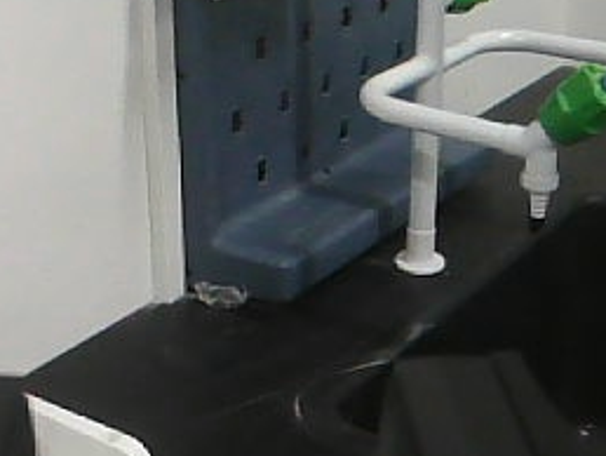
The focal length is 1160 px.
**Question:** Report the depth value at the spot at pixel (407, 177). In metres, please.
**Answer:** 1.103

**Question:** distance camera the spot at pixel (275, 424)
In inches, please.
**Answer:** 32.1

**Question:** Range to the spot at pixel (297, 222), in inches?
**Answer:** 39.7

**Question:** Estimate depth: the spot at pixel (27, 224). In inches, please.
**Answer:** 32.9

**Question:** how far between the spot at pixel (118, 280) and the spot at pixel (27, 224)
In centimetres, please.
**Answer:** 12.3

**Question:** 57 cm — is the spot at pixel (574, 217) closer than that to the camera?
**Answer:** No.

